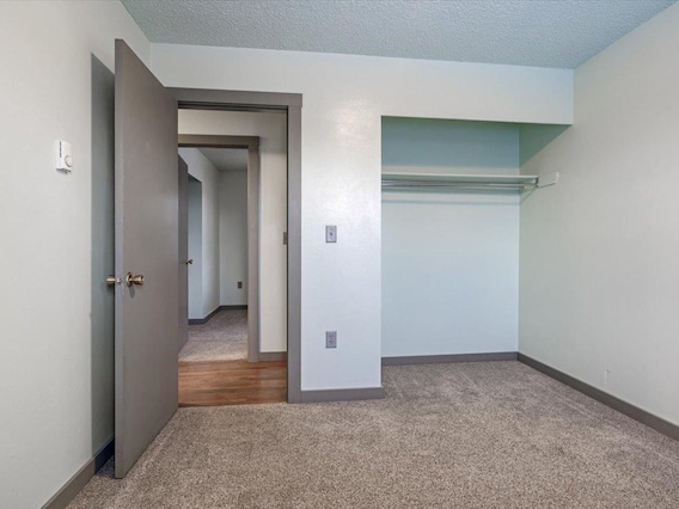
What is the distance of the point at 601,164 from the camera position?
242cm

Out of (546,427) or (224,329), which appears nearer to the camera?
(546,427)

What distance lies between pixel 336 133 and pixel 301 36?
59 centimetres

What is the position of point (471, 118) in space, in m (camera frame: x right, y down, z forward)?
(0.93, -0.96, 2.62)

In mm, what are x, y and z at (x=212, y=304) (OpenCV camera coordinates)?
(-1889, 738, 5652)

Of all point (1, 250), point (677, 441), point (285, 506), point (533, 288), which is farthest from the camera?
point (533, 288)

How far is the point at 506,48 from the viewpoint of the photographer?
7.81 ft

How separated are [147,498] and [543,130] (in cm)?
346

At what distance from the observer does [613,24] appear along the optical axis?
6.91ft

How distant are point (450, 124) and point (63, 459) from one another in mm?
3305

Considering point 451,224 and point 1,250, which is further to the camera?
point 451,224

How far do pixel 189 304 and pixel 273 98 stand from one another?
3.54 meters

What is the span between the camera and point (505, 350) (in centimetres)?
334

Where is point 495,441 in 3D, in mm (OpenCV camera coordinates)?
(799, 957, 1899)

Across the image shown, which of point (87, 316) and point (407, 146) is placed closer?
point (87, 316)

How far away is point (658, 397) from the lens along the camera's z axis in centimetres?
203

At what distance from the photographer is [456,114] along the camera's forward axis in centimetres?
260

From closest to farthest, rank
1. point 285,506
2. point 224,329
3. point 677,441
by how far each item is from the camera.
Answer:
point 285,506 → point 677,441 → point 224,329

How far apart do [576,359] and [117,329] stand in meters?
2.85

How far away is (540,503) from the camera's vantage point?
56.6 inches

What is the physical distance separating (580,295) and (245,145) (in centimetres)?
292

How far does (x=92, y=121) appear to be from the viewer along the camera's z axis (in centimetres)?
169

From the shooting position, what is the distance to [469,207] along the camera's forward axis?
3303 millimetres
